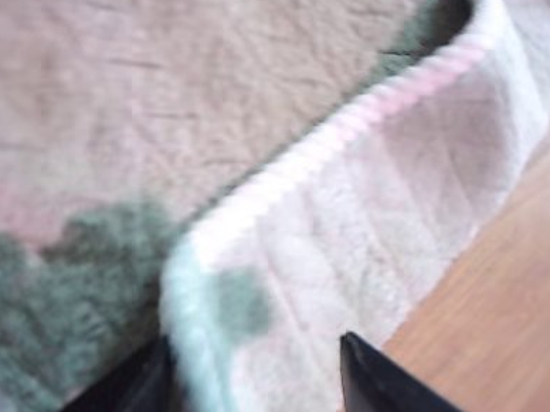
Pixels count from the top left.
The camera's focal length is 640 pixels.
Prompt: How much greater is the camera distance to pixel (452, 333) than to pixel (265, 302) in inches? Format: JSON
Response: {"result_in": 2.3}

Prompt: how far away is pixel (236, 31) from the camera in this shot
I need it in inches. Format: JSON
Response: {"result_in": 7.3}

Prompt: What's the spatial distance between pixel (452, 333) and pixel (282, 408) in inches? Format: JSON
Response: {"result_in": 3.3}

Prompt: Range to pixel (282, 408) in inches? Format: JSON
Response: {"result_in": 7.1}

